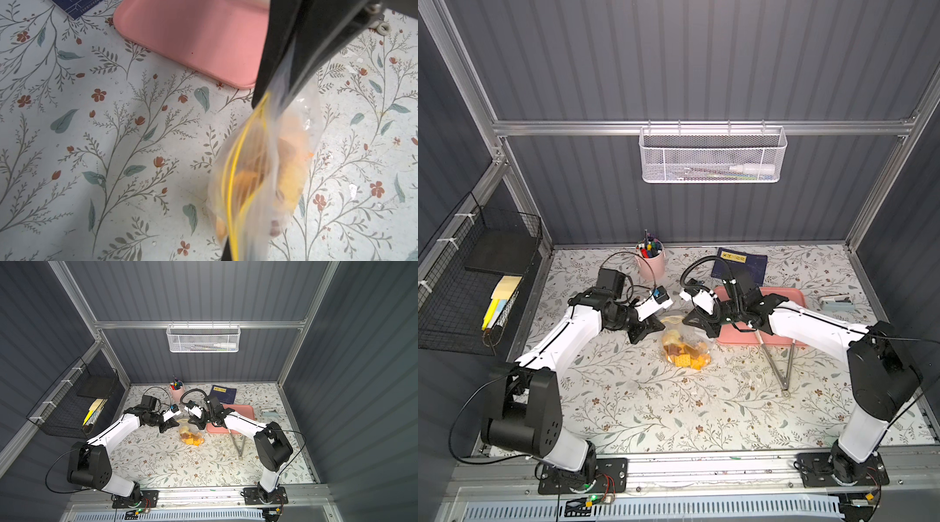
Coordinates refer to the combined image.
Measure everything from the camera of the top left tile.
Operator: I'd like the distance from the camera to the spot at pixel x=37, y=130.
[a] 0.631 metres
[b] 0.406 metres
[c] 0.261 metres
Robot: [c] 0.261 metres
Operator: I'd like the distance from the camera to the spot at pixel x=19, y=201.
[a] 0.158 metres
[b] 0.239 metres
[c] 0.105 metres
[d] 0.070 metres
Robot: [b] 0.239 metres
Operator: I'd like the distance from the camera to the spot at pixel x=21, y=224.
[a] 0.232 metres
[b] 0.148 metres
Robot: [a] 0.232 metres
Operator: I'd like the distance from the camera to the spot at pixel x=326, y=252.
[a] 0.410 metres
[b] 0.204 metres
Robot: [b] 0.204 metres
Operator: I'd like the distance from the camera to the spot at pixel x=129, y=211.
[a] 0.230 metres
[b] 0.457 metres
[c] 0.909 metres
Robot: [a] 0.230 metres
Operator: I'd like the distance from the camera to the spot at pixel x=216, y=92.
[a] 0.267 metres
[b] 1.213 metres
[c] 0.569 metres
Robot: [a] 0.267 metres
